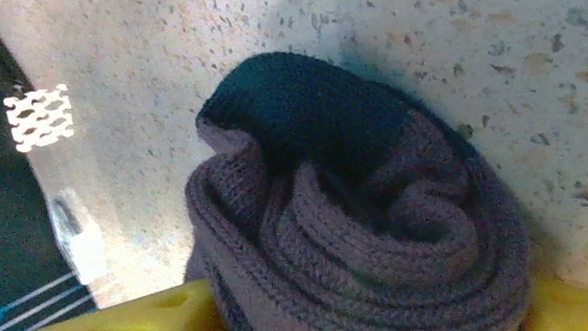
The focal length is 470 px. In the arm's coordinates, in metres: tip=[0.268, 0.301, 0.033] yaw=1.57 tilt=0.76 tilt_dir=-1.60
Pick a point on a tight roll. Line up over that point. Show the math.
Tight roll: pixel (356, 228)
Spot straight below the gripper: (364, 300)
Offset right in the picture ≈ 0.008 m
Offset up in the picture ≈ 0.027 m
Picture right, in the arm's axes = (cos(yaw), sin(yaw)) = (cos(1.57), sin(1.57)) = (0.001, 1.000)
Picture up, in the arm's axes = (-sin(yaw), cos(yaw)) = (-1.000, 0.001)
Move = offset right × picture right + offset up × picture up = 0.008 × (0.001, 1.000) + 0.027 × (-1.000, 0.001) = (-0.027, 0.008) m
Goal = tip + move = (0.268, 0.301) + (-0.027, 0.008) = (0.241, 0.309) m
Length of the move = √((-0.027)² + 0.008²) = 0.028 m
Lined up already (within 0.02 m)? 0.028 ≥ 0.02, so no
